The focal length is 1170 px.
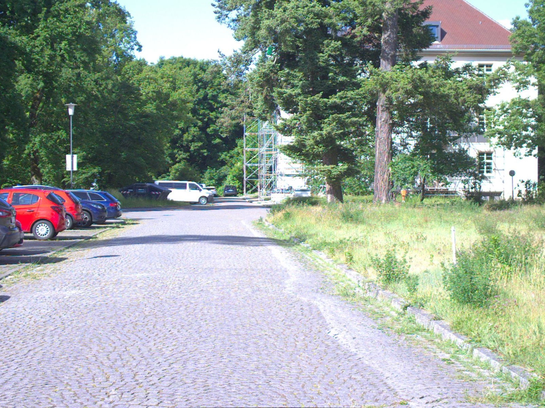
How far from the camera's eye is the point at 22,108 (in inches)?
2493

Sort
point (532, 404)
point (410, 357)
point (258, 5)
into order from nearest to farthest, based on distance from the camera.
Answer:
1. point (532, 404)
2. point (410, 357)
3. point (258, 5)

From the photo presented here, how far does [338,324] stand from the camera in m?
13.1

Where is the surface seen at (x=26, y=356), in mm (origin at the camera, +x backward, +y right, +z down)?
(-10502, -2219, 1363)

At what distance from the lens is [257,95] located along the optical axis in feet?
198

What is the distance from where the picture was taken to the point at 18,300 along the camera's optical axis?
53.7ft

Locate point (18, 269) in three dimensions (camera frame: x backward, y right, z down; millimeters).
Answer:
(-21993, -4788, 1229)

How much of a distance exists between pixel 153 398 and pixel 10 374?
5.66 feet

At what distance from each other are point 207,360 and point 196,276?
9.40 m

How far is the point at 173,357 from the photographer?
33.8 ft

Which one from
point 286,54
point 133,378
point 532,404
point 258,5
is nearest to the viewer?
point 532,404

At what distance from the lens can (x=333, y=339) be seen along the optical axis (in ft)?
38.7

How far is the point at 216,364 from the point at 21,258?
16484mm

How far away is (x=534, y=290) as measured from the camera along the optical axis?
14171mm

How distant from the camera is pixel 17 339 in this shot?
11615 millimetres

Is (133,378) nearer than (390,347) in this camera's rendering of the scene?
Yes

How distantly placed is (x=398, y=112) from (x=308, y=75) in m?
4.72

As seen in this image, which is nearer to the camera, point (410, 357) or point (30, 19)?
point (410, 357)

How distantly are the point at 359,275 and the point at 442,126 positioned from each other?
3722 centimetres

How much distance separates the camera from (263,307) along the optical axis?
1474 cm

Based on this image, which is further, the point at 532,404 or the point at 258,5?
the point at 258,5

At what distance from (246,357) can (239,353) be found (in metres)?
0.21

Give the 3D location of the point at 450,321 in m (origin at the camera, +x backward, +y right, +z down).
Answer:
(-12.84, 1.95, 1.28)
